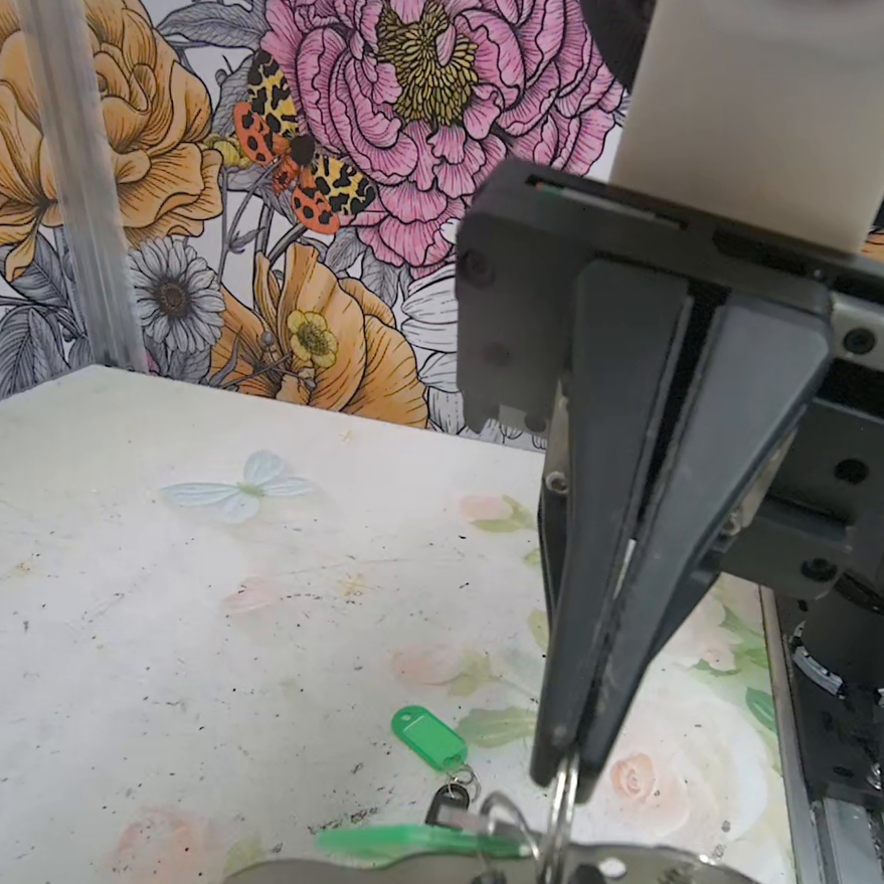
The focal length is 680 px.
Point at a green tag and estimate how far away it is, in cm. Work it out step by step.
Pixel: (425, 733)
Edges: (399, 710), (461, 766)
Size in pixels = sqrt((461 - 399)^2 + (766 - 710)^2) = 84 px
Physical size: about 4.7 cm
Distance from the camera = focal length * physical size / size in pixels = 680 * 4.7 / 84 = 38.0 cm
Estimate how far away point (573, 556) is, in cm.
10.1
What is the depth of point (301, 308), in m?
0.757
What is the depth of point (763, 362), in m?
0.113
